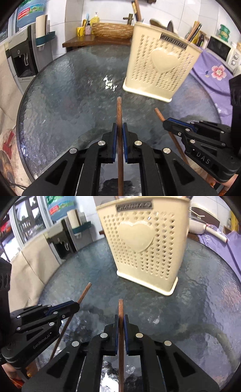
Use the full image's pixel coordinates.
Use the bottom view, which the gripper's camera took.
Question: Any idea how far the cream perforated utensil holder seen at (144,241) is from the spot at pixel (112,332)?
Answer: It's about 11.3 cm.

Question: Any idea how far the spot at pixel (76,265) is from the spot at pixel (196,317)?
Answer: It's about 37.4 cm.

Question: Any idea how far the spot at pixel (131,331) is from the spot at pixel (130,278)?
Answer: It's about 12.3 cm.

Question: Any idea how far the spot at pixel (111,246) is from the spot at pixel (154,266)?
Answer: It's about 8.6 cm.

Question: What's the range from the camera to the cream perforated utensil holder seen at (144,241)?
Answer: 10.4 cm from the camera.

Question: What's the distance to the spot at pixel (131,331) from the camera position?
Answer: The depth is 8.6 cm.

